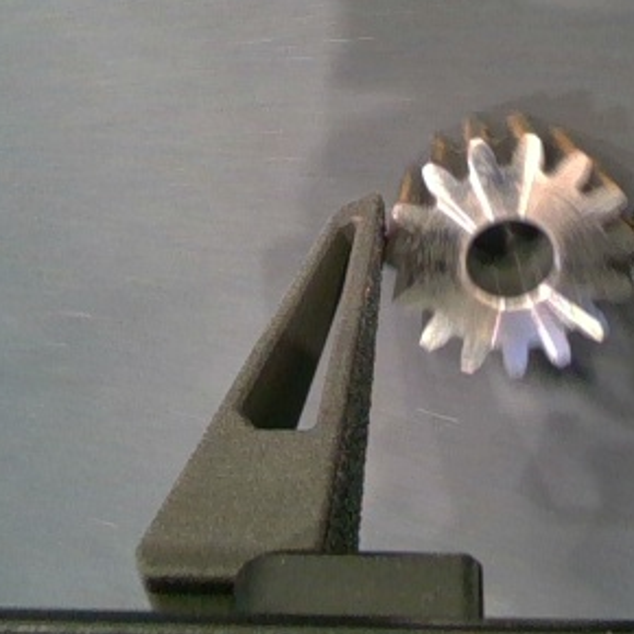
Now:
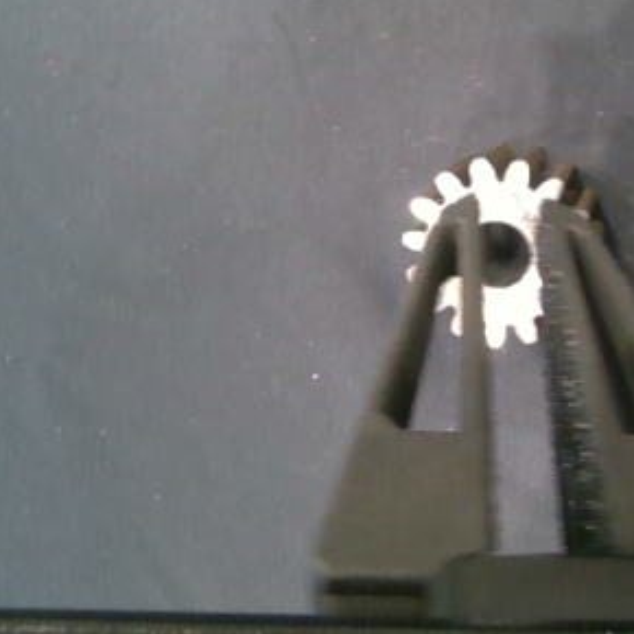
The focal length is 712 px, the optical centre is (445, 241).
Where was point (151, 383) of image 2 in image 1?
[36, 477]
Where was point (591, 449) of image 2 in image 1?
on the gripper
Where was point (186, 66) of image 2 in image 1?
[58, 73]
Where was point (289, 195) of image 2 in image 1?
[216, 238]
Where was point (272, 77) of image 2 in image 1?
[184, 87]
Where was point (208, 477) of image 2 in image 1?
[123, 579]
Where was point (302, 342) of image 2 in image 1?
hidden
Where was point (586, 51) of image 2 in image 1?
[600, 55]
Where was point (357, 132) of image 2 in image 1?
[306, 156]
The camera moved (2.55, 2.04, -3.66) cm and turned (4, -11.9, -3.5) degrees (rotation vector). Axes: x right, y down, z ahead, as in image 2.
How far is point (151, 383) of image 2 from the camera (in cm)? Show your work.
In image 1: (36, 477)
Lens distortion: small
With the camera's turn undone = (36, 477) rotated by (-4, 11.9, 3.5) degrees = (193, 489)
Parallax in y = 489 − 383 = 106 px
Pixels from centre = 489 − 241 = 248 px
Depth = (focal length × move down − pixels from centre × move ahead) / parallax = (712 × 2.04 − 248 × (-3.66)) / 106 = (1452.48 − (-907.68)) / 106 = 2360.16 / 106 = 22.3 cm
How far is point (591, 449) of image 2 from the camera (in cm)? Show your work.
In image 1: it moves with the camera, so can't triangulate
Estimated depth ≈ 7.9 cm
